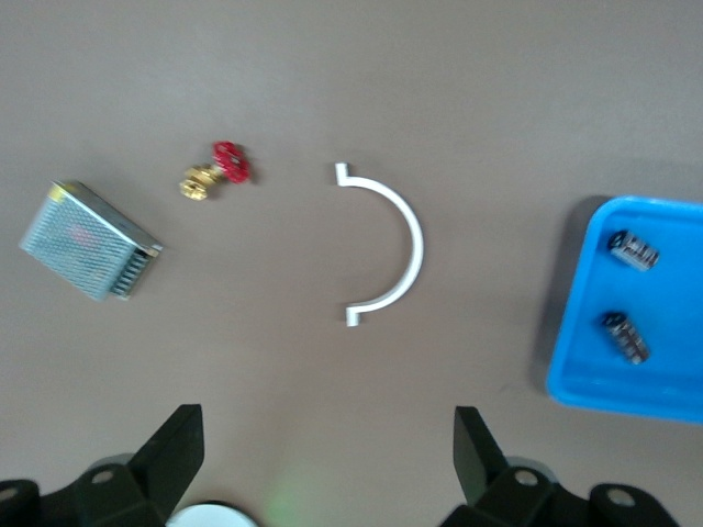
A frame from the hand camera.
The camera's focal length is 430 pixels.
Reading across the image the way English is read, which one comes later, the white curved bracket or the red valve?
Answer:
the white curved bracket
In a left-to-right scan of the image, is the red valve met after or before the midpoint?
Answer:
before
